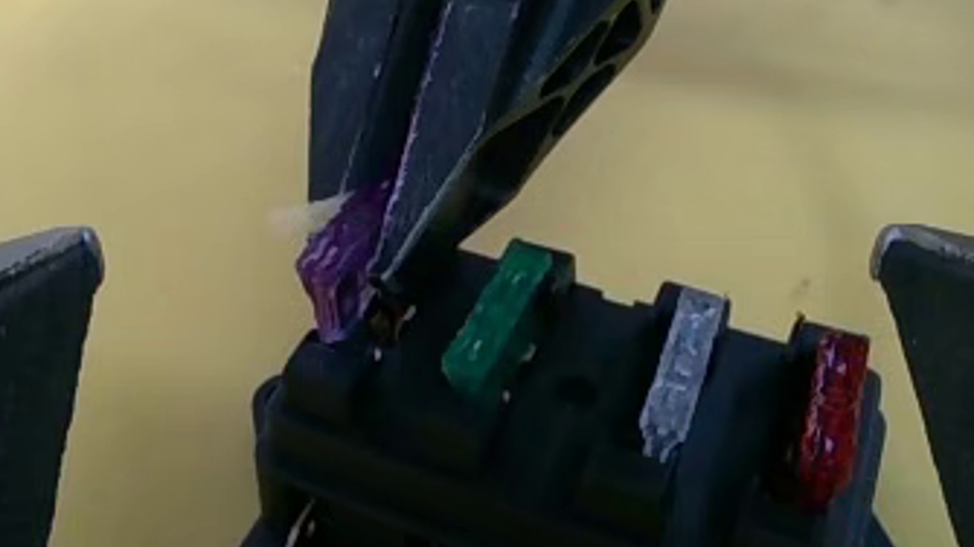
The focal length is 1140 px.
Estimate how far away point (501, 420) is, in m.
0.118
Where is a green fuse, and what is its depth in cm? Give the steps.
Position in the image: (492, 344)
Edges: (462, 394), (547, 252)
Span in the image = sqrt((547 - 462)^2 + (394 - 252)^2) = 165 px
Real span ≈ 1.8 cm
Depth = focal length * real span / span in the image = 1140 * 1.8 / 165 = 12.4 cm
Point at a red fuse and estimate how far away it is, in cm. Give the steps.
Position in the image: (824, 455)
Edges: (812, 511), (848, 334)
Span in the image = sqrt((848 - 812)^2 + (511 - 334)^2) = 181 px
Real span ≈ 1.7 cm
Depth = focal length * real span / span in the image = 1140 * 1.7 / 181 = 10.7 cm
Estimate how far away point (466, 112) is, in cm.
11.7
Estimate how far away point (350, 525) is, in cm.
12.9
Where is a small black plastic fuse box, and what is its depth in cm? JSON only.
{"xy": [571, 513], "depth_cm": 11.3}
